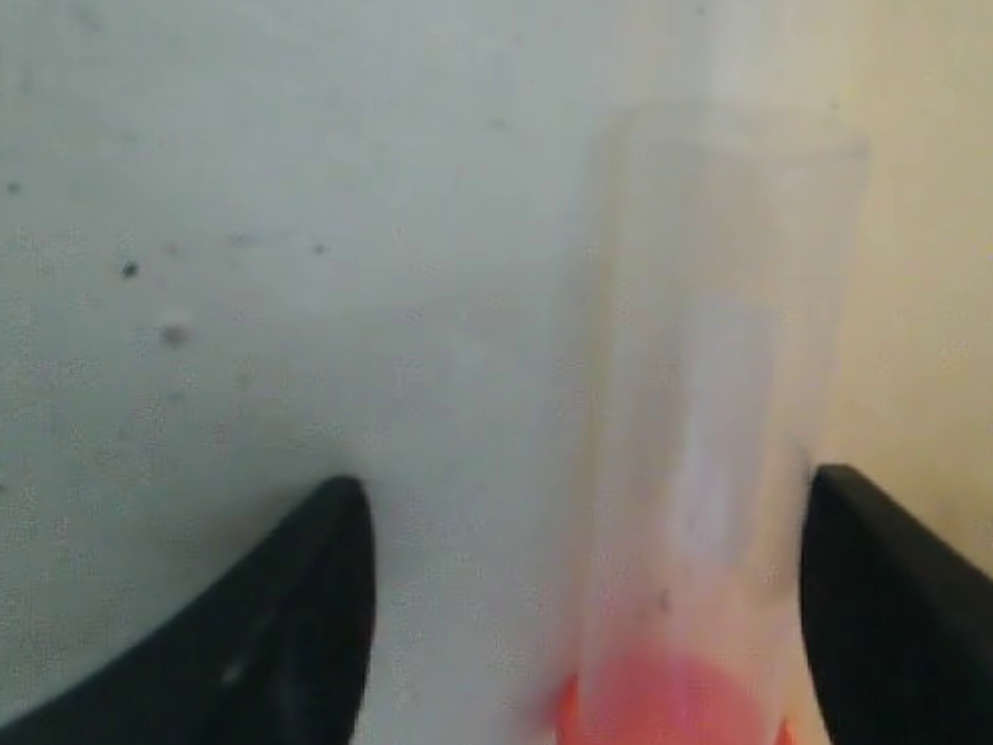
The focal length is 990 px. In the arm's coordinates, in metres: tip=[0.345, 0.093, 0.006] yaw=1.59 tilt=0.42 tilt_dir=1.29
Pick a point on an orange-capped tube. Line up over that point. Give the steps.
Orange-capped tube: at (734, 204)
Spot straight below the gripper: (551, 503)
Gap right in the picture ≈ 0.020 m
Gap up in the picture ≈ 0.041 m
Picture right, in the arm's axes = (cos(yaw), sin(yaw)) = (cos(1.59), sin(1.59)) = (-0.019, 1.000)
Picture up, in the arm's axes = (-sin(yaw), cos(yaw)) = (-1.000, -0.019)
Move = gap right × picture right + gap up × picture up = 0.020 × (-0.019, 1.000) + 0.041 × (-1.000, -0.019) = (-0.041, 0.019) m
Target = tip + move = (0.345, 0.093) + (-0.041, 0.019) = (0.304, 0.112) m
Distance to move = √((-0.041)² + 0.019²) = 0.045 m
Lined up to begin with (within 0.02 m)? 0.045 ≥ 0.02, so no
